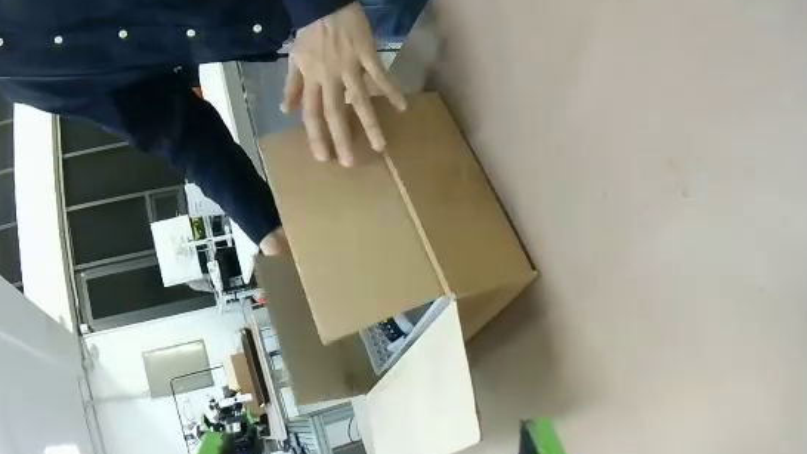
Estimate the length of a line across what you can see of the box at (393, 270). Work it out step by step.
Actual size ≈ 30.7 cm
Edges: (356, 158), (453, 451)
Size in pixels = sqrt((453 - 356)^2 + (451 - 158)^2) = 309 px
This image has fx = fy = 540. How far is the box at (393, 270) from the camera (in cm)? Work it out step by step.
Distance = focal length * actual size / size in pixels = 540 * 30.7 / 309 = 53.7 cm
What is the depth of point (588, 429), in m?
0.47
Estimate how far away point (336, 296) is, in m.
0.49
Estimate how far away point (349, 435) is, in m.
2.54
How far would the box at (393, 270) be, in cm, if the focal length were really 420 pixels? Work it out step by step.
Distance = focal length * actual size / size in pixels = 420 * 30.7 / 309 = 41.7 cm
